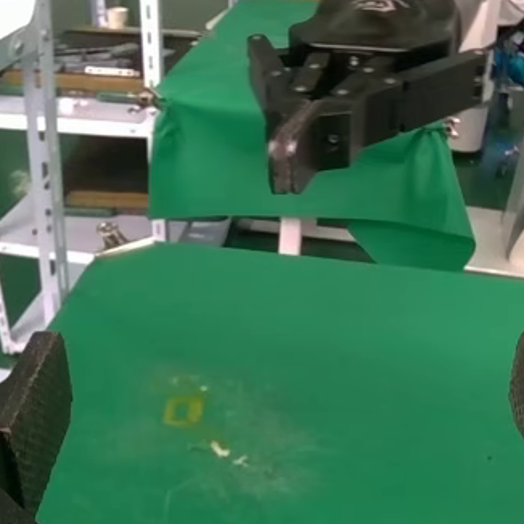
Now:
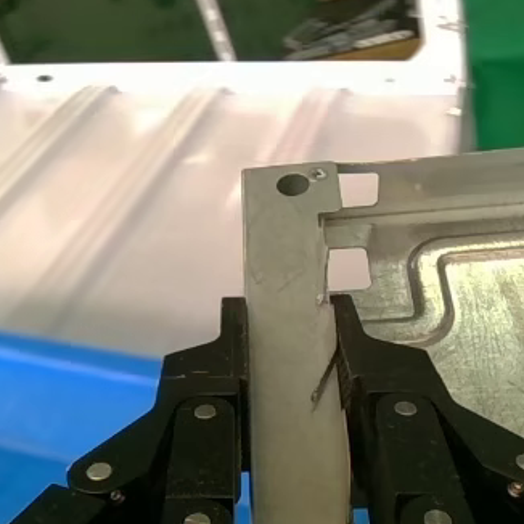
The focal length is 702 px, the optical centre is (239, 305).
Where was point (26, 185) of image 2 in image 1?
out of view
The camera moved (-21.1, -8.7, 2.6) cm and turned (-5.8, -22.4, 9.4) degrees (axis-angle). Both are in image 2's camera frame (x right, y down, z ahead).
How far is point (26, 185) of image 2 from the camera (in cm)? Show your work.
Same point in image 1: out of view, so can't triangulate
Depth by eye ≈ 64.9 cm
